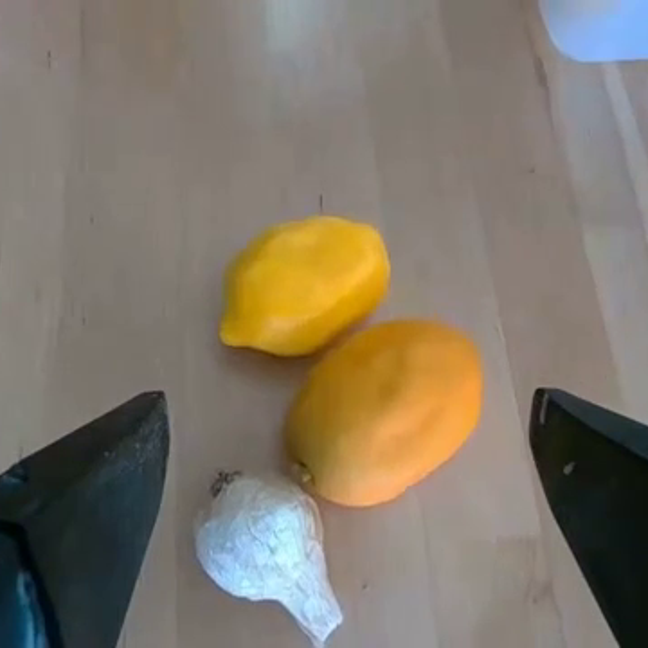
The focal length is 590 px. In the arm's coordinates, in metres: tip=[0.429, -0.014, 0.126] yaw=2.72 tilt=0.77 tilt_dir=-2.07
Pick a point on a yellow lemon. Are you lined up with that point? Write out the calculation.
Yellow lemon: pixel (306, 283)
Going straight down, the gripper lands at: (299, 486)
Offset right in the image ~ 0.001 m
Offset up in the image ~ 0.068 m
Image right, in the arm's axes = (cos(yaw), sin(yaw)) = (cos(2.72), sin(2.72)) = (-0.912, 0.409)
Image up, in the arm's axes = (-sin(yaw), cos(yaw)) = (-0.409, -0.912)
Move = offset right * image right + offset up * image up = 0.001 * (-0.912, 0.409) + 0.068 * (-0.409, -0.912) = (-0.029, -0.062) m
New position = tip + move = (0.429, -0.014) + (-0.029, -0.062) = (0.400, -0.076) m
Distance to move = sqrt((-0.029)**2 + (-0.062)**2) = 0.068 m
Lined up (within 0.02 m)? 0.068 >= 0.02, so no
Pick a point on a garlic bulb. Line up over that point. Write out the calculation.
Garlic bulb: pixel (267, 544)
Going straight down, the gripper lands at: (299, 486)
Offset right in the image ~ -0.011 m
Offset up in the image ~ -0.018 m
Image right, in the arm's axes = (cos(yaw), sin(yaw)) = (cos(2.72), sin(2.72)) = (-0.912, 0.409)
Image up, in the arm's axes = (-sin(yaw), cos(yaw)) = (-0.409, -0.912)
Move = offset right * image right + offset up * image up = -0.011 * (-0.912, 0.409) + (-0.018) * (-0.409, -0.912) = (0.017, 0.012) m
New position = tip + move = (0.429, -0.014) + (0.017, 0.012) = (0.446, -0.002) m
Distance to move = sqrt(0.017**2 + 0.012**2) = 0.021 m
Lined up before moving (within 0.02 m)? 0.021 >= 0.02, so no
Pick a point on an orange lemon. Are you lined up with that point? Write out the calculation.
Orange lemon: pixel (384, 413)
Going straight down, the gripper lands at: (299, 486)
Offset right in the image ~ 0.025 m
Offset up in the image ~ 0.021 m
Image right, in the arm's axes = (cos(yaw), sin(yaw)) = (cos(2.72), sin(2.72)) = (-0.912, 0.409)
Image up, in the arm's axes = (-sin(yaw), cos(yaw)) = (-0.409, -0.912)
Move = offset right * image right + offset up * image up = 0.025 * (-0.912, 0.409) + 0.021 * (-0.409, -0.912) = (-0.031, -0.009) m
New position = tip + move = (0.429, -0.014) + (-0.031, -0.009) = (0.398, -0.023) m
Distance to move = sqrt((-0.031)**2 + (-0.009)**2) = 0.032 m
Lined up (within 0.02 m)? 0.032 >= 0.02, so no
